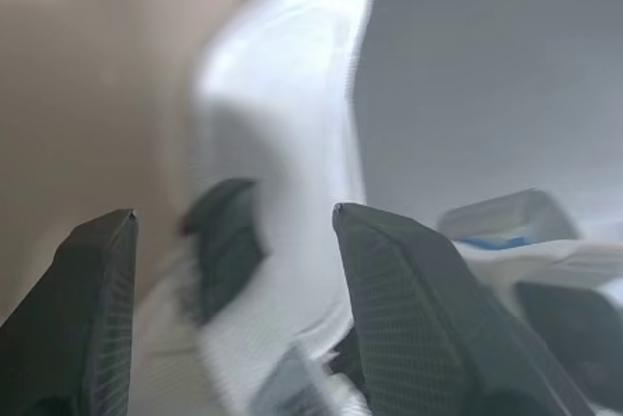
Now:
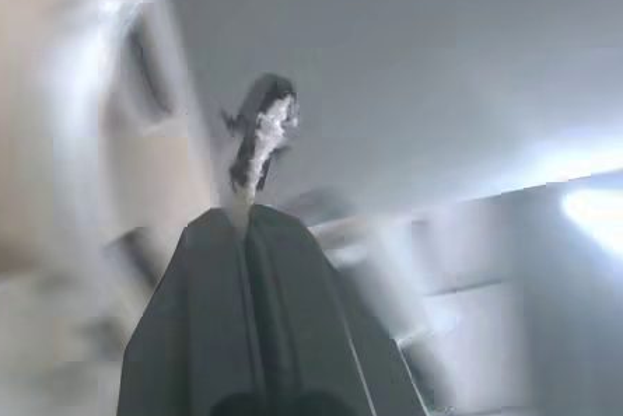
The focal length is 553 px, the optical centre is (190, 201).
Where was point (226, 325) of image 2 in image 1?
on the gripper
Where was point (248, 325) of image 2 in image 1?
on the gripper
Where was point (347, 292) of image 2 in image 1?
on the gripper
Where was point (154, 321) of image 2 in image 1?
on the gripper
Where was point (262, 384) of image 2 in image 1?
on the gripper
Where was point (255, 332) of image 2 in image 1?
on the gripper
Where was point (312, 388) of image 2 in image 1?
on the gripper
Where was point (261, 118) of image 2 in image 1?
moved
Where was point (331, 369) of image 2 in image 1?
on the gripper
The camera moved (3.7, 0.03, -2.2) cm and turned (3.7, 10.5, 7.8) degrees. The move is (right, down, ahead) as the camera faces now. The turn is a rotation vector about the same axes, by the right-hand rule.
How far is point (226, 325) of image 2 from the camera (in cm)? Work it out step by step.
In image 1: it moves with the camera, so can't triangulate
Estimated depth ≈ 6.4 cm
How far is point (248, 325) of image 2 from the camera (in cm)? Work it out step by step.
In image 1: it moves with the camera, so can't triangulate
Estimated depth ≈ 6.5 cm
